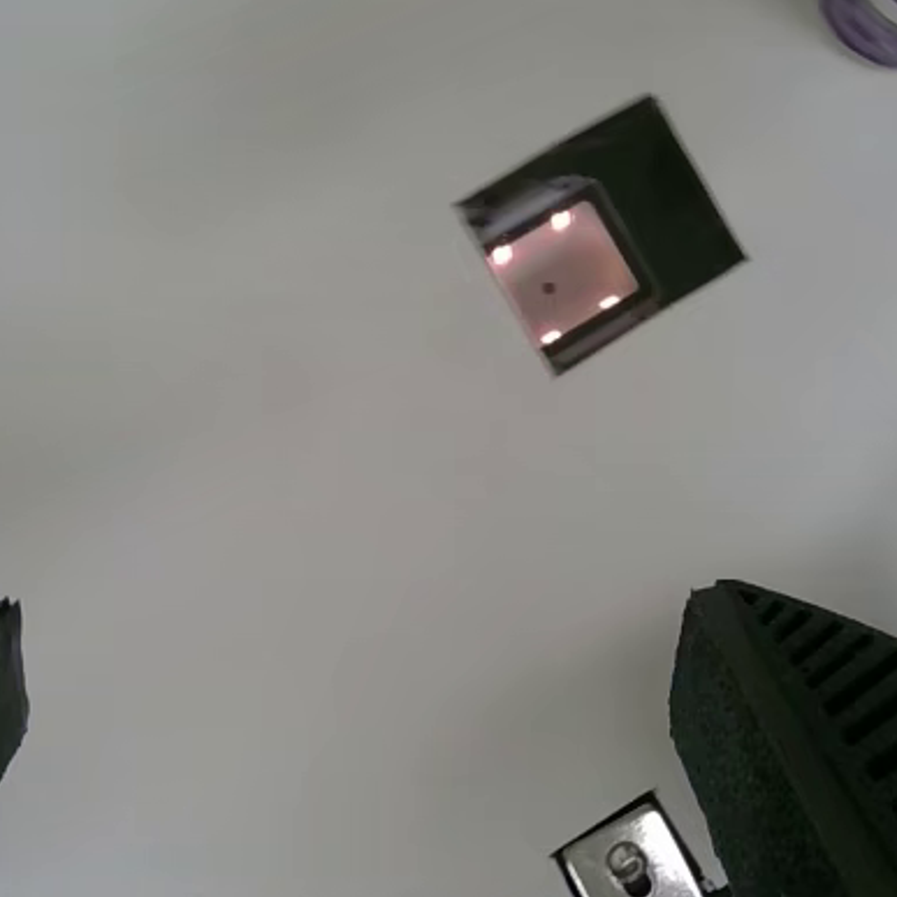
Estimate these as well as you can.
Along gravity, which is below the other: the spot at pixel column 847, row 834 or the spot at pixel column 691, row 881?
the spot at pixel column 691, row 881

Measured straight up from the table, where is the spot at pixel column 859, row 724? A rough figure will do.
around 19 cm

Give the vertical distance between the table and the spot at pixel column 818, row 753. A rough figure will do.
around 20 cm

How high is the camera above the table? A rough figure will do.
around 28 cm

